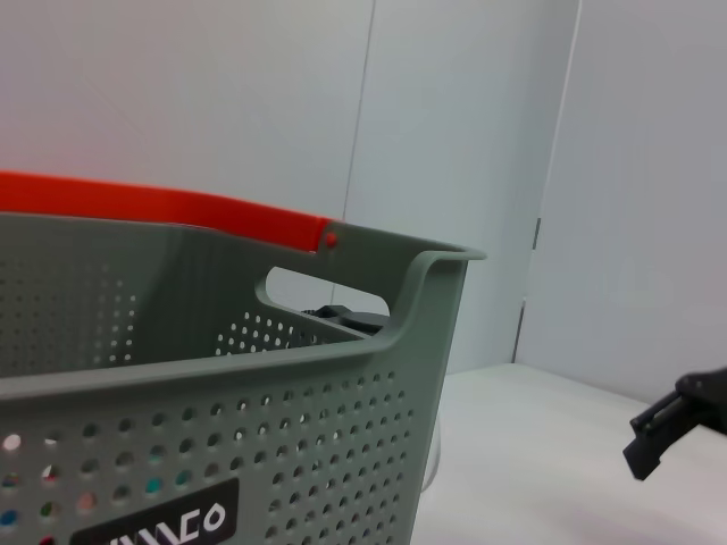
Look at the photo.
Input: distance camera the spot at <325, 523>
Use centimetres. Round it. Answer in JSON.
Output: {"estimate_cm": 28}
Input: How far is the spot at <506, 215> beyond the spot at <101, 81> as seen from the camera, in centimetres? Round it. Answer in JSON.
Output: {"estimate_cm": 43}
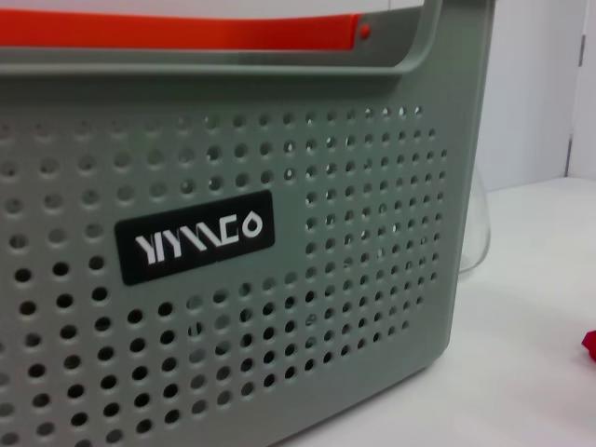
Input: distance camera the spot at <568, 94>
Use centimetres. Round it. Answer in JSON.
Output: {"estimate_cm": 83}
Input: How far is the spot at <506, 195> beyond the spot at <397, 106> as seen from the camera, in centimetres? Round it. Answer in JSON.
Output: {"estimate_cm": 51}
